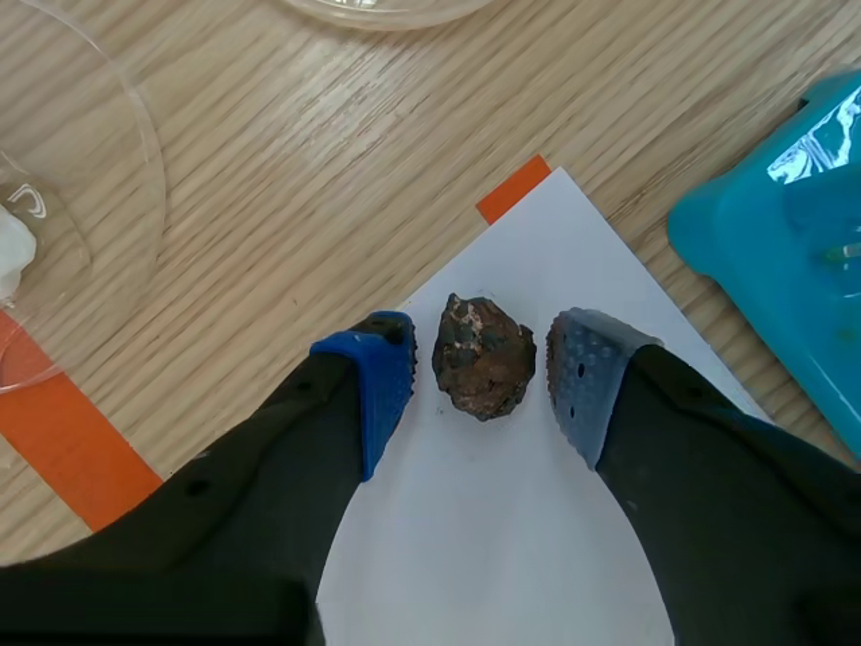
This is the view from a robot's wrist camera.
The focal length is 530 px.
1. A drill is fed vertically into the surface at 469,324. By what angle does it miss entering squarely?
30°
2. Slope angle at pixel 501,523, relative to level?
0°
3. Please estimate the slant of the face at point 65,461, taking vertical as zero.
90°
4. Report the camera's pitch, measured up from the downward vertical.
1°
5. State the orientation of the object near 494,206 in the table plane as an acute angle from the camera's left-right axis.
41°
